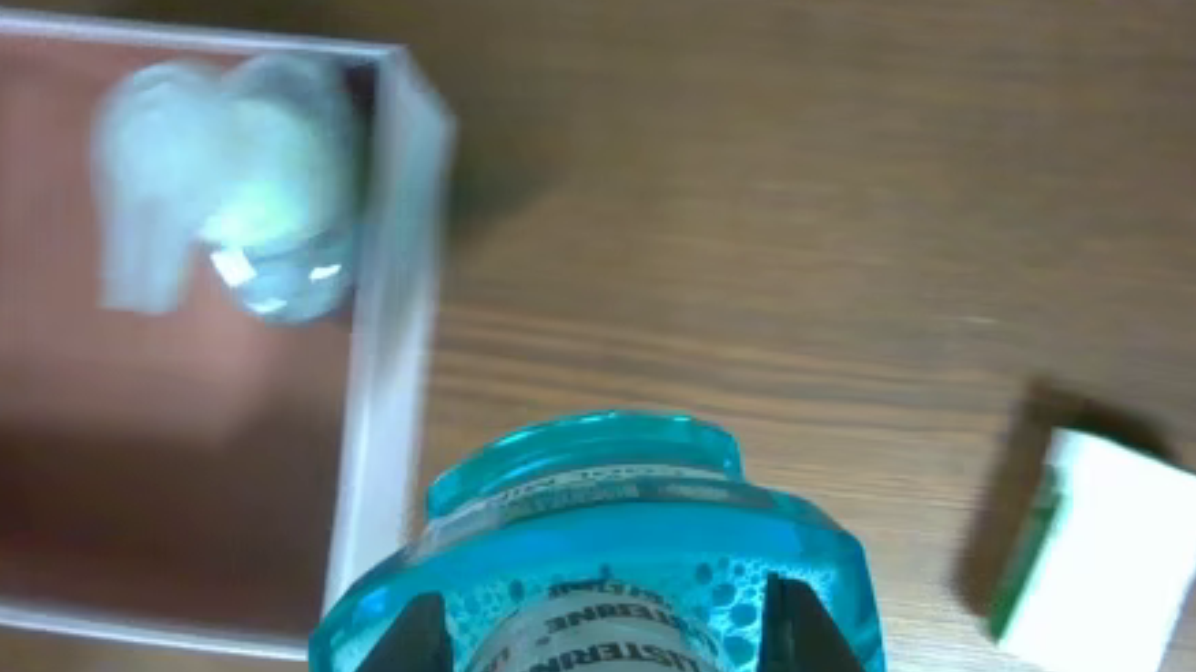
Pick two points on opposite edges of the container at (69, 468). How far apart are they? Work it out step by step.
True span ≈ 19.3 cm
Edge pixels: (71, 631), (136, 23)
Span in the image = √((136 − 71)² + (631 − 23)²) = 611 px
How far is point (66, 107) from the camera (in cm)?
37.2
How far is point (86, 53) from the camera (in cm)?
30.1
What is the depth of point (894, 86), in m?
0.35
